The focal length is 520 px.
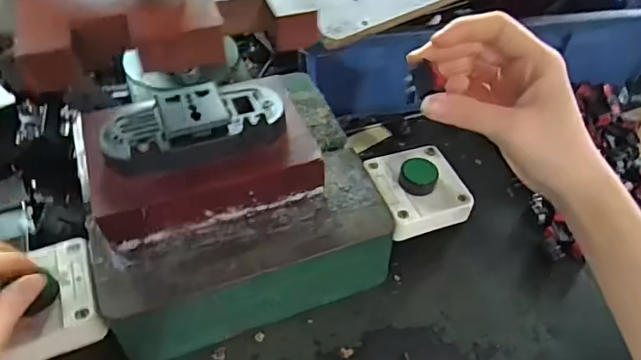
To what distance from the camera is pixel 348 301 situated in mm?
382

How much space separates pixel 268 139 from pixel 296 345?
0.478 ft

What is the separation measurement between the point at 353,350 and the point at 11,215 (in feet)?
0.879

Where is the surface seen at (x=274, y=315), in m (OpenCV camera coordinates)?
(-0.031, 0.095, 0.355)

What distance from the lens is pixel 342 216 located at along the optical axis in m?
0.354

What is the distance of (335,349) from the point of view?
1.172 feet

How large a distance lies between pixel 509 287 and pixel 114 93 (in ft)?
1.204

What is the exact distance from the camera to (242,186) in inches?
13.23

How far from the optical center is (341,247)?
13.67 inches

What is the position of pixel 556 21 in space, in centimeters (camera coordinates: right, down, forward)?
(20.9, -14.0, 45.3)

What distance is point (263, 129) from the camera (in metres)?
0.338

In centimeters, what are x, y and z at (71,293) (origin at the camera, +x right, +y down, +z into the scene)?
(-15.1, 7.0, 32.0)

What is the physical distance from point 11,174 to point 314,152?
24.8 centimetres

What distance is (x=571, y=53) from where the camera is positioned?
484mm

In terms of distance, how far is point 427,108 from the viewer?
0.293 metres

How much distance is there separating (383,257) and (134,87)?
253 millimetres

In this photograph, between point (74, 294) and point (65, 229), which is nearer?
point (74, 294)

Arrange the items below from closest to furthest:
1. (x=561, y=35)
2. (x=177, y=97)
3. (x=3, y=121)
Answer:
(x=177, y=97) → (x=3, y=121) → (x=561, y=35)

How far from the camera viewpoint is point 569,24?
46.7 cm

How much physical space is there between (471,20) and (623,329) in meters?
0.218

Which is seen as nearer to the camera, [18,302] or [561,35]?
[18,302]

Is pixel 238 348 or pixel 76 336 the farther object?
pixel 238 348

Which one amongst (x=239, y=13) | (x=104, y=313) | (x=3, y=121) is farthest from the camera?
(x=3, y=121)
